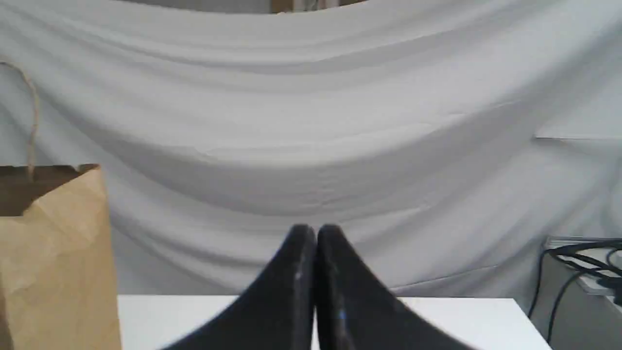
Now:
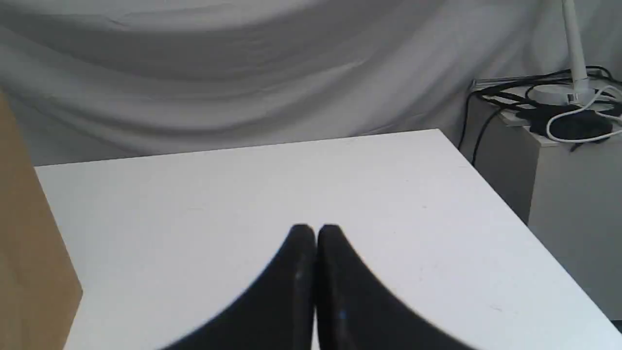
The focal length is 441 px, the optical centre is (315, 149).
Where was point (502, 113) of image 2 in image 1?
[581, 279]
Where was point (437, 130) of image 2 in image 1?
[511, 299]
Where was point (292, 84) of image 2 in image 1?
[356, 223]
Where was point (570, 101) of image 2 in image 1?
out of view
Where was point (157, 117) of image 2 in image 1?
[224, 243]
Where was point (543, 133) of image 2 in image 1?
out of view
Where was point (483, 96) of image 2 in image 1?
[558, 256]
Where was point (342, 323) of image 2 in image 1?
on the gripper
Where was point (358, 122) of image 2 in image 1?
[422, 269]
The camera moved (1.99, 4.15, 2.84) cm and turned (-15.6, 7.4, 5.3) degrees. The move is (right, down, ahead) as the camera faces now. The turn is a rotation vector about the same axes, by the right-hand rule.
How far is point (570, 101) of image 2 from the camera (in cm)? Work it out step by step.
Match in image 1: out of view, so can't triangulate
Depth ≈ 109.1 cm
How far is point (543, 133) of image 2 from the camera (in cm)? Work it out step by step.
Match in image 1: out of view, so can't triangulate
Depth ≈ 103.9 cm
